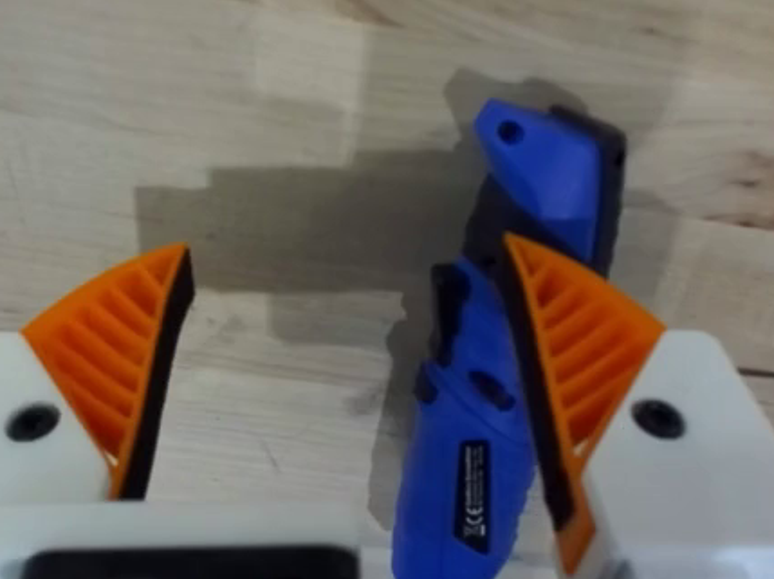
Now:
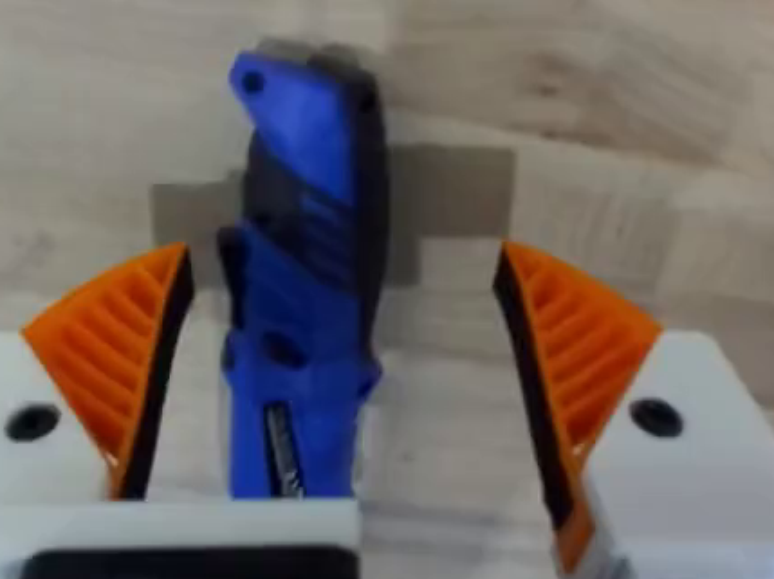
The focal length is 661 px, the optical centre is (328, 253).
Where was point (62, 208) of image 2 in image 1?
[263, 294]
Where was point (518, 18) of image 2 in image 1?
[729, 118]
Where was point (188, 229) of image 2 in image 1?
[383, 312]
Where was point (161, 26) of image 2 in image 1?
[379, 129]
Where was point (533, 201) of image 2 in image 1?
[723, 283]
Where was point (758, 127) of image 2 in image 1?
out of view
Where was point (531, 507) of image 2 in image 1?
hidden
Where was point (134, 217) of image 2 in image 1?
[332, 301]
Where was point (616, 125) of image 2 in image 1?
out of view
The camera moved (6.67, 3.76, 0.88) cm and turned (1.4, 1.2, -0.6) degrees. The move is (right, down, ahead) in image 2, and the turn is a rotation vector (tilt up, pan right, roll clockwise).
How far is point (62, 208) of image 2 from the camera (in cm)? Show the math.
In image 1: (263, 294)
Lens distortion: small
Without the rotation = (263, 294) rotated by (-1.4, -1.2, 0.6) degrees = (248, 310)
Parallax in x = 248 − 62 = 186 px
Pixels from centre = 248 − 328 = -80 px
Depth = (focal length × move right − pixels from centre × move ahead) / parallax = (661 × 6.67 − (-80) × 0.88) / 186 = (4408.87 − (-70.4)) / 186 = 4479.27 / 186 = 24.1 cm
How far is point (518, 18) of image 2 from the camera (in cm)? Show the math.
In image 1: (729, 118)
Lens distortion: small
Without the rotation = (729, 118) rotated by (-1.4, -1.2, 0.6) degrees = (710, 140)
Parallax in x = 710 − 518 = 192 px
Pixels from centre = 710 − 328 = 382 px
Depth = (focal length × move right − pixels from centre × move ahead) / parallax = (661 × 6.67 − 382 × 0.88) / 192 = (4408.87 − 336.16) / 192 = 4072.71 / 192 = 21.2 cm
